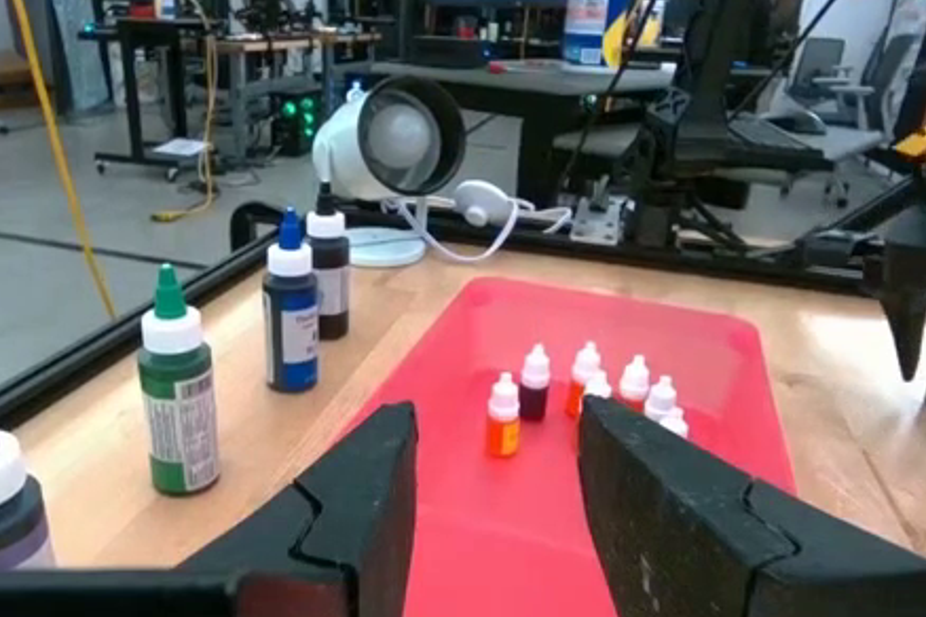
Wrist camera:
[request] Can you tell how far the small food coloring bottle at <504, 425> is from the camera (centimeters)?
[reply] 38.0
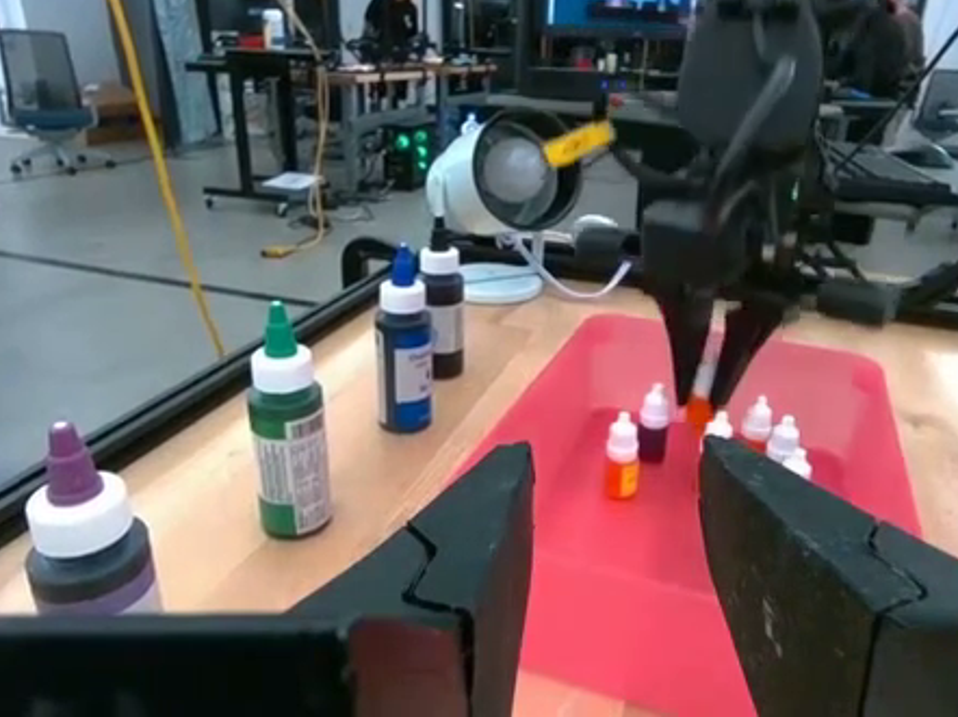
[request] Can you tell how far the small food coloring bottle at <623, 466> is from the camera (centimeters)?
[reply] 38.0
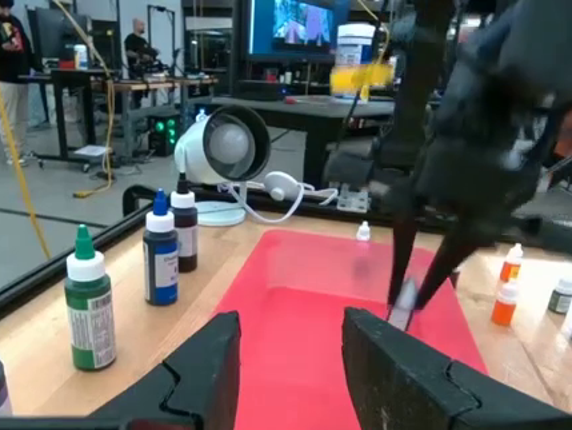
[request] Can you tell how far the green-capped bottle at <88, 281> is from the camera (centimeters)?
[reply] 31.9
